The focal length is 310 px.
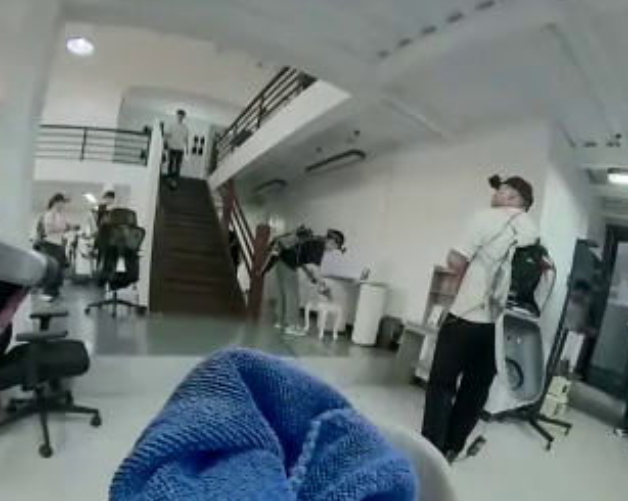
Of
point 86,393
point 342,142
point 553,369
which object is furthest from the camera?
point 342,142

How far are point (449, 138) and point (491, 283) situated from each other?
2.496 metres

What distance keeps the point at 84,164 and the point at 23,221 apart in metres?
6.740

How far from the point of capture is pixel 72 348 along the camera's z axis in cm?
145.7

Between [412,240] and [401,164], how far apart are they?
1103 mm

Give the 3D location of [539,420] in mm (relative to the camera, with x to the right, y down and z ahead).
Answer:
(2480, 1564, 2656)

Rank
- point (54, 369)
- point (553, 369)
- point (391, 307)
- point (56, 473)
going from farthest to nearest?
point (391, 307) → point (553, 369) → point (54, 369) → point (56, 473)

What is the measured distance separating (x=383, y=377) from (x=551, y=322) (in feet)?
6.464

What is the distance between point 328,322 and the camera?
155.86 inches

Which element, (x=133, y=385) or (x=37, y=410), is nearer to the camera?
(x=37, y=410)

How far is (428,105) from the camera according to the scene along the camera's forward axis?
3.359 meters

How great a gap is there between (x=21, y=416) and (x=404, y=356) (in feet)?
11.341

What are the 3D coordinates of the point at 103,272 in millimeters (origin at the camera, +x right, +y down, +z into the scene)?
(-2469, 118, 3251)

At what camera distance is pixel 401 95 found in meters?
3.150

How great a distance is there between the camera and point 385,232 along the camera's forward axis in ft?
14.603

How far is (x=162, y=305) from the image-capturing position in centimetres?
404.7

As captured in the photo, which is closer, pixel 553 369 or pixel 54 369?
pixel 54 369

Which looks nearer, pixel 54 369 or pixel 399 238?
pixel 54 369

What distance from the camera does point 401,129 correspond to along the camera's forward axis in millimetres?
4180

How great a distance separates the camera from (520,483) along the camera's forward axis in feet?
5.077

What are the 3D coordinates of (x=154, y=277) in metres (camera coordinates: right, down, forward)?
(-2.125, 0.258, 3.898)

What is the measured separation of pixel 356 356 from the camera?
123.95 inches

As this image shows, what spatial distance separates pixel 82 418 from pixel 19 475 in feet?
2.132
